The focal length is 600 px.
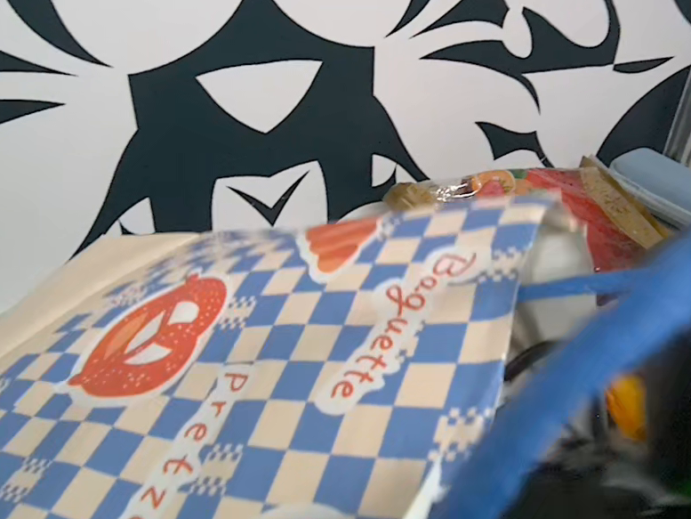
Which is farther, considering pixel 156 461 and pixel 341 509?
pixel 156 461

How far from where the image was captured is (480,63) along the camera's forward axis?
63.8 cm

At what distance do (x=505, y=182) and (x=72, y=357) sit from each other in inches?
18.72

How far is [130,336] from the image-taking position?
0.20 metres

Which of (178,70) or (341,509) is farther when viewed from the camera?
(178,70)

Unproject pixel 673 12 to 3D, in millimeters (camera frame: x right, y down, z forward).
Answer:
(407, -286, 710)

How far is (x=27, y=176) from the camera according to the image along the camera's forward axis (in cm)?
51.1

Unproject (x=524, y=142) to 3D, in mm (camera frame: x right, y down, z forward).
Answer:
(222, -135, 719)

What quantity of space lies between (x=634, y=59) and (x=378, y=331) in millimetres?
717

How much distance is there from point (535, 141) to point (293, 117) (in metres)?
0.32

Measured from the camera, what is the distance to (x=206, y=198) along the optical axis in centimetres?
58.8

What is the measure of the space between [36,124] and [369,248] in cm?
41.5

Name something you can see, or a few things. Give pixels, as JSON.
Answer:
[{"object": "thin blue cord handle", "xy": [633, 343]}]

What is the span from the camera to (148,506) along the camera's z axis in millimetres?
145

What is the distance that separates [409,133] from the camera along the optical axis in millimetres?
646

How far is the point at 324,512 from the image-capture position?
0.404ft

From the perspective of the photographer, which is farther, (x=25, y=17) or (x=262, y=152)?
(x=262, y=152)

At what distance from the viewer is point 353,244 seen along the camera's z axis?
19.2 cm
